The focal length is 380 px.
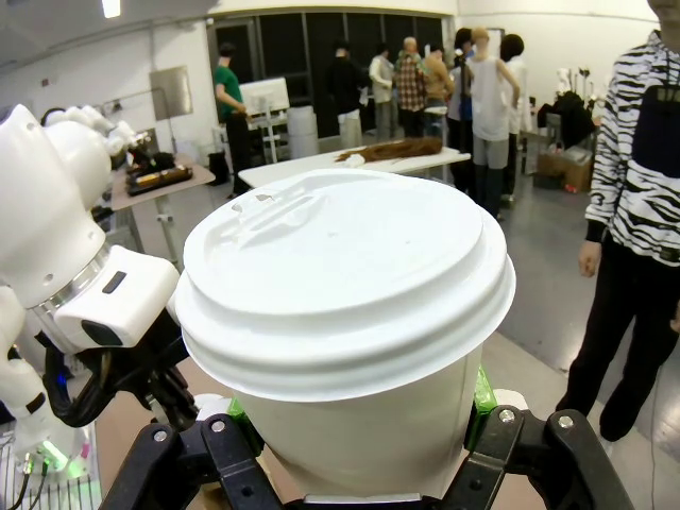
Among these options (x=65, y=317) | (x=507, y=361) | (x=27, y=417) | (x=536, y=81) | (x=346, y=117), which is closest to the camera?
(x=65, y=317)

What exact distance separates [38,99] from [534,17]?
7.607m

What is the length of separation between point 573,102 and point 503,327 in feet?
9.847

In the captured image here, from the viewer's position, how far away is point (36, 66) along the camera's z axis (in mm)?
3958

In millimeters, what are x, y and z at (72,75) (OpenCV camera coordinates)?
(-4064, -2832, 4371)

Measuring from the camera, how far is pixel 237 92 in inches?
156.77

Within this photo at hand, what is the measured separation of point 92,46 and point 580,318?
6.793 m

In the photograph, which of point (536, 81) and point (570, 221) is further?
point (536, 81)

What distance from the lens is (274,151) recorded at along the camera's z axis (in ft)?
16.599

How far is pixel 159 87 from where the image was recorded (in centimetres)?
525.3

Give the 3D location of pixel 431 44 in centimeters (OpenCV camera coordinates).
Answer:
(174.5, -416.3, 644.1)

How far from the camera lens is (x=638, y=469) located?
3.579 ft

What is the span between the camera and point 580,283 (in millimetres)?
2376

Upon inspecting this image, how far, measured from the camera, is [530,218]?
3396 mm

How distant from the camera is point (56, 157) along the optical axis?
210 millimetres

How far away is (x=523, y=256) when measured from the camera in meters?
2.784

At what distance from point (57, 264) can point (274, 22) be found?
22.763 ft

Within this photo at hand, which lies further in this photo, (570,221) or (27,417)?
(570,221)

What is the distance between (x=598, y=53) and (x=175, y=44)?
6277 mm

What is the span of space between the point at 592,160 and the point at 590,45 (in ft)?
5.842

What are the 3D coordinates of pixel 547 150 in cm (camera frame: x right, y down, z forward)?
(254.9, -137.8, 415.9)

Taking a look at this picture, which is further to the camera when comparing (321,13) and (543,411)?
(321,13)

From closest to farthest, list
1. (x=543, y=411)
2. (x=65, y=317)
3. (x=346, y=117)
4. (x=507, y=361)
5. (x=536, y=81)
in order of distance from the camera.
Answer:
(x=65, y=317), (x=543, y=411), (x=507, y=361), (x=346, y=117), (x=536, y=81)
